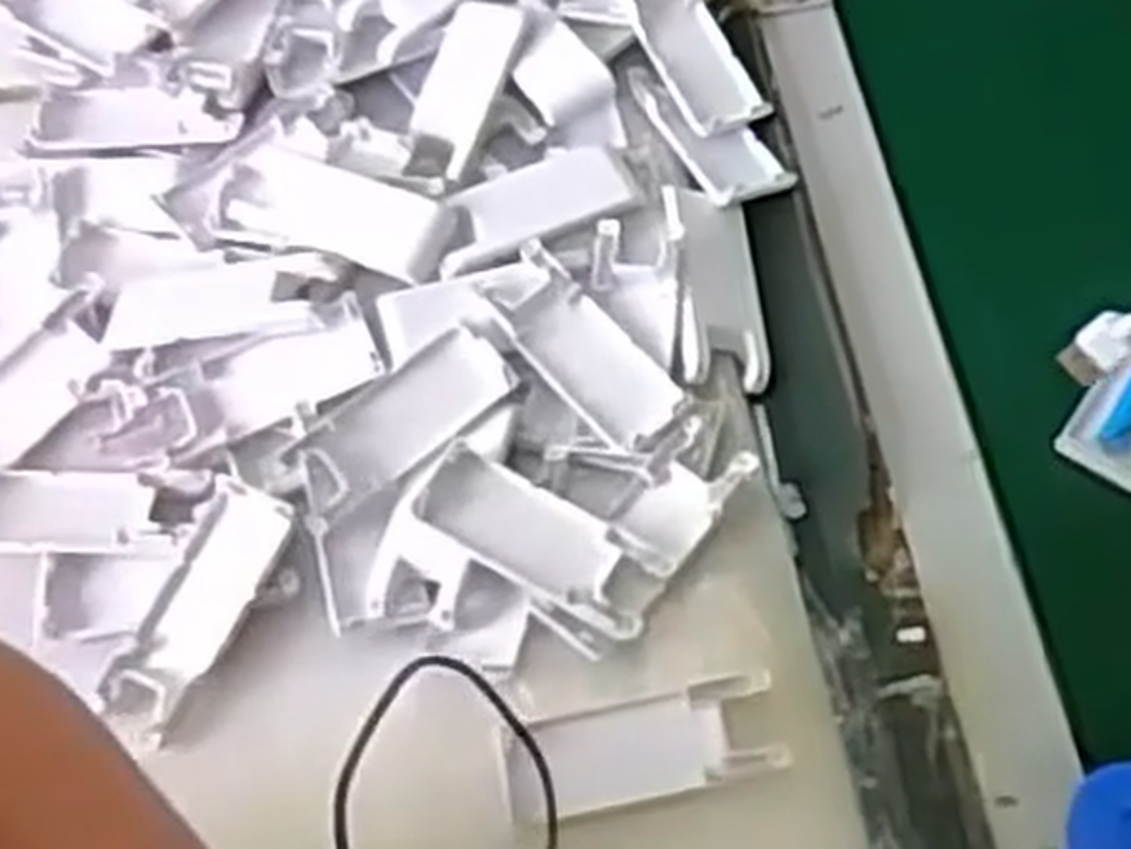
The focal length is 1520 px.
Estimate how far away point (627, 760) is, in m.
0.564
